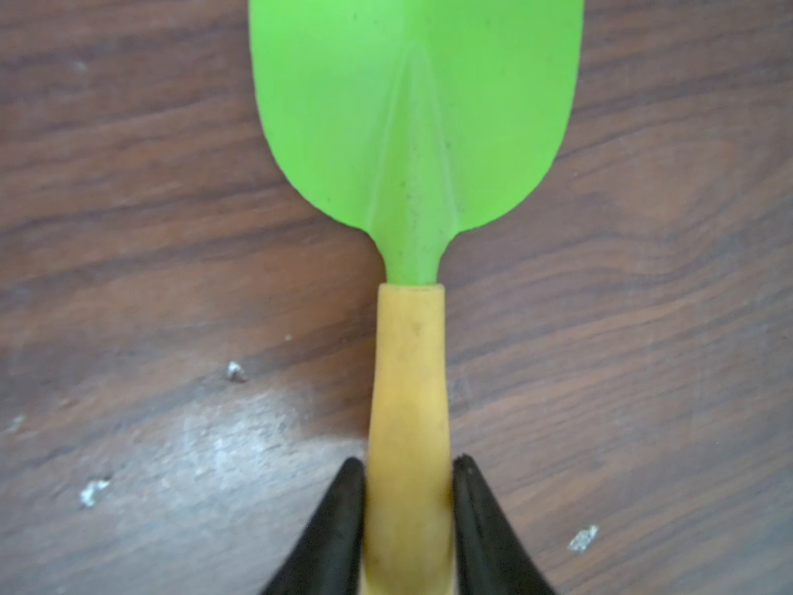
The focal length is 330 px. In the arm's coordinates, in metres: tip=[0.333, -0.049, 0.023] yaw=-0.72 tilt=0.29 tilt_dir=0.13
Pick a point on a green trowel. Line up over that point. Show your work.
Green trowel: pixel (414, 97)
Spot straight below the gripper: (404, 482)
Error right in the picture ≈ 0.003 m
Error up in the picture ≈ 0.094 m
Picture right, in the arm's axes = (cos(yaw), sin(yaw)) = (cos(-0.72), sin(-0.72)) = (0.752, -0.659)
Picture up, in the arm's axes = (-sin(yaw), cos(yaw)) = (0.659, 0.752)
Move = error right × picture right + error up × picture up = 0.003 × (0.752, -0.659) + 0.094 × (0.659, 0.752) = (0.064, 0.069) m
Goal = tip + move = (0.333, -0.049) + (0.064, 0.069) = (0.397, 0.020) m
Length of the move = √(0.064² + 0.069²) = 0.094 m
Already lined up (within 0.02 m)? 0.094 ≥ 0.02, so no
